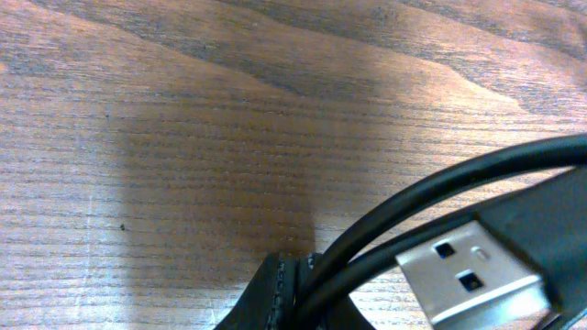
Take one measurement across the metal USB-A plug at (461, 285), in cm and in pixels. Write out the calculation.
Actual size: about 2.0 cm
Endpoints: (420, 304), (518, 260)
Size in pixels = sqrt((518 - 420)^2 + (304 - 260)^2) = 107 px
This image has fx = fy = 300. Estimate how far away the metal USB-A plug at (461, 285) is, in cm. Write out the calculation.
Distance from the camera = focal length * actual size / size in pixels = 300 * 2.0 / 107 = 5.6 cm
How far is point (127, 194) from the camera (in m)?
0.09
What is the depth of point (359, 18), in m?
0.09
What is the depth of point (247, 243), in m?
0.10
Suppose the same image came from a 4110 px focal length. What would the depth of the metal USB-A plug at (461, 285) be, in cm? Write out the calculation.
Distance from the camera = focal length * actual size / size in pixels = 4110 * 2.0 / 107 = 76.8 cm
